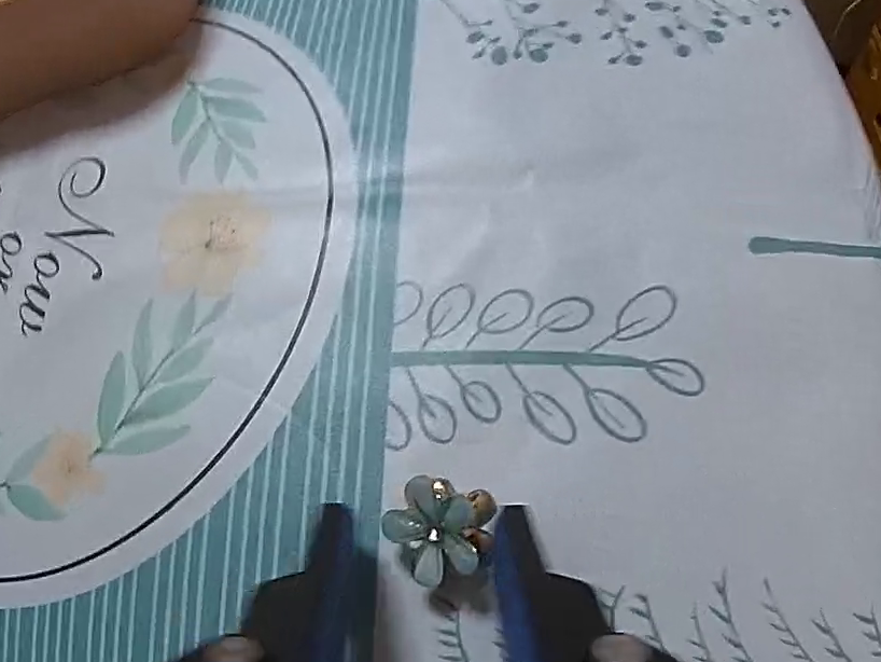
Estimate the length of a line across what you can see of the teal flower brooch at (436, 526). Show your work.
Physical size ≈ 2.2 cm
Endpoints: (422, 588), (447, 478)
Size in the image = √((447 − 422)² + (588 − 478)²) = 113 px
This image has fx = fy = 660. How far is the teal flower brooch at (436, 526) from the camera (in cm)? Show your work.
Depth = focal length × physical size ÷ size in the image = 660 × 2.2 ÷ 113 = 12.8 cm
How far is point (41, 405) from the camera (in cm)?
15.3
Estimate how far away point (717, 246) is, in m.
0.152
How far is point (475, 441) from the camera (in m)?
0.141
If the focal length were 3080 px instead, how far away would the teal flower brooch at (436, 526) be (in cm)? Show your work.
Depth = focal length × physical size ÷ size in the image = 3080 × 2.2 ÷ 113 = 60.0 cm
